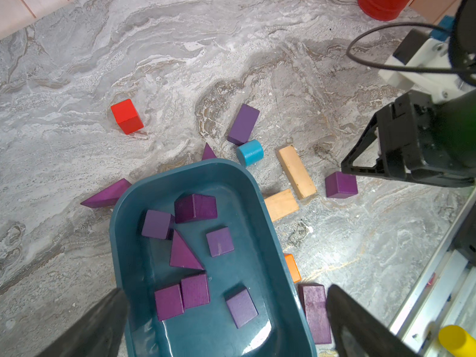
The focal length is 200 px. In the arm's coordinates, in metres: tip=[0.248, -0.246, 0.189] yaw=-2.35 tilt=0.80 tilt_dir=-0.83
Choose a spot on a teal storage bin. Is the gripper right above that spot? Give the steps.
Teal storage bin: at (200, 333)
Where the gripper would land: (219, 269)
Offset right in the image: about -0.022 m
Offset up in the image: about -0.066 m
Image right, in the arm's axes = (cos(yaw), sin(yaw)) = (cos(-2.35), sin(-2.35)) = (-0.703, -0.711)
Image up, in the arm's axes = (-sin(yaw), cos(yaw)) = (0.711, -0.703)
Move = offset right * image right + offset up * image up = -0.022 * (-0.703, -0.711) + (-0.066) * (0.711, -0.703) = (-0.031, 0.062) m
Target = tip + move = (0.248, -0.246) + (-0.031, 0.062) = (0.217, -0.184) m
Distance to move = sqrt((-0.031)^2 + 0.062^2) = 0.069 m
Lined up (within 0.02 m)? 0.069 >= 0.02, so no
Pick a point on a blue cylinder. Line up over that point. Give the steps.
Blue cylinder: at (250, 151)
Where the gripper would land: (219, 269)
Offset right in the image: about 0.040 m
Offset up in the image: about 0.142 m
Image right, in the arm's axes = (cos(yaw), sin(yaw)) = (cos(-2.35), sin(-2.35)) = (-0.703, -0.711)
Image up, in the arm's axes = (-sin(yaw), cos(yaw)) = (0.711, -0.703)
Move = offset right * image right + offset up * image up = 0.040 * (-0.703, -0.711) + 0.142 * (0.711, -0.703) = (0.073, -0.128) m
Target = tip + move = (0.248, -0.246) + (0.073, -0.128) = (0.321, -0.374) m
Distance to move = sqrt(0.073^2 + (-0.128)^2) = 0.147 m
Already lined up (within 0.02 m)? 0.147 >= 0.02, so no
